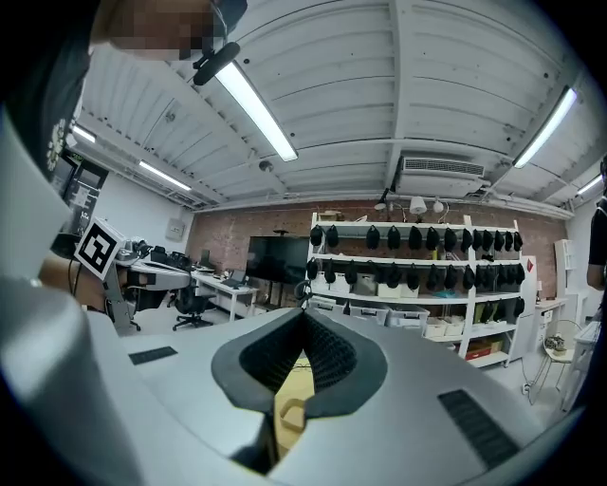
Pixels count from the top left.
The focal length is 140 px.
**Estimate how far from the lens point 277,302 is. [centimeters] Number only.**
239.5

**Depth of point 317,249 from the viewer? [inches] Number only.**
86.7

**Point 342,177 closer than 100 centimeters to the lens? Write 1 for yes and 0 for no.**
0

